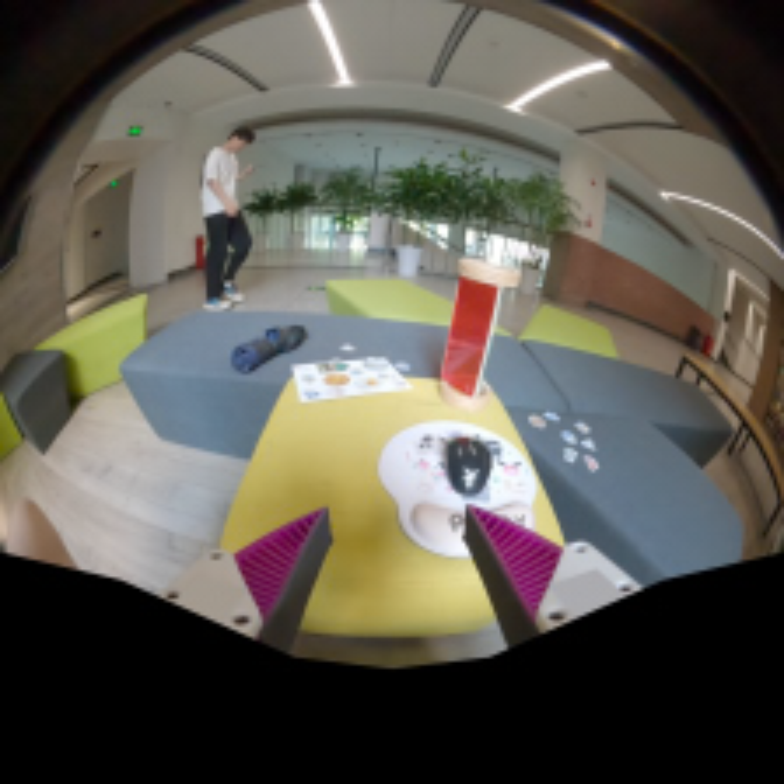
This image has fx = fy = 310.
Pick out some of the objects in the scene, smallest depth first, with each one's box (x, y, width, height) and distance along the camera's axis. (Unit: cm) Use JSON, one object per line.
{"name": "black computer mouse", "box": [444, 438, 50, 59], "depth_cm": 38.0}
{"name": "white mouse pad", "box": [378, 420, 161, 136], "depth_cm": 39.8}
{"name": "gray ottoman", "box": [119, 312, 448, 146], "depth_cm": 68.0}
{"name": "lime green ottoman", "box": [326, 280, 129, 46], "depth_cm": 125.4}
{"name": "lime green ottoman", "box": [518, 304, 102, 53], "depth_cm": 133.1}
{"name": "green potted plant", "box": [374, 158, 78, 118], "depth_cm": 334.7}
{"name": "green potted plant", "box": [508, 175, 70, 119], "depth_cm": 350.7}
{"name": "green potted plant", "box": [245, 186, 35, 62], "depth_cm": 506.5}
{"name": "green potted plant", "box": [280, 182, 38, 66], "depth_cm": 514.9}
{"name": "green potted plant", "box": [318, 168, 53, 84], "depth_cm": 521.2}

